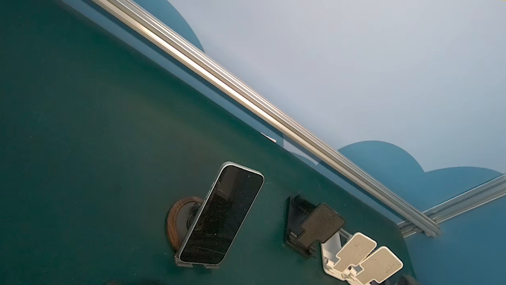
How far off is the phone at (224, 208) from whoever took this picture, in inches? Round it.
That's 14 in.
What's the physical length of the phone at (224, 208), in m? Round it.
0.14 m or so.
